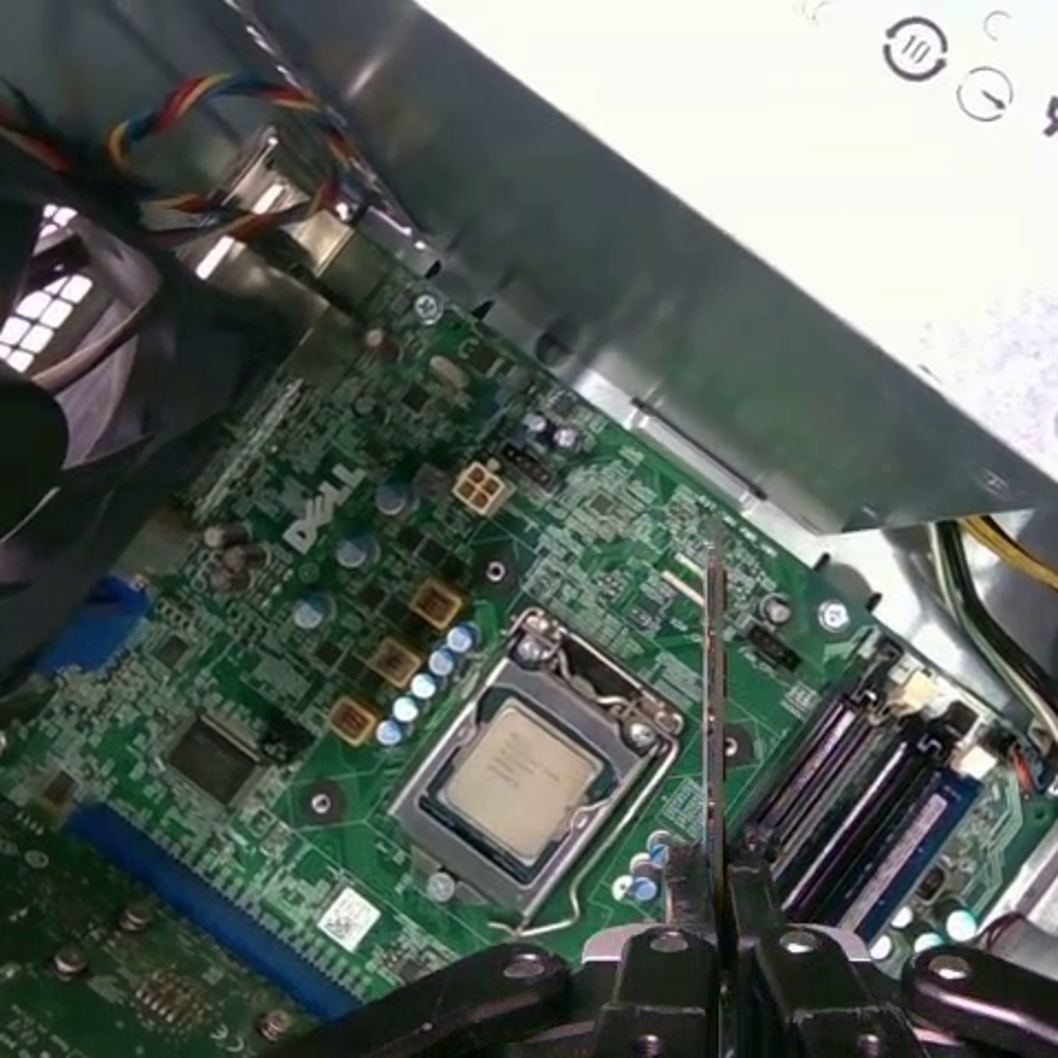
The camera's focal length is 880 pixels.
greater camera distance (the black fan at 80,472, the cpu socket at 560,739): The cpu socket.
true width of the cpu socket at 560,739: 5 cm.
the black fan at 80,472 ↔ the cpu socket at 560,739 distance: 12 cm.
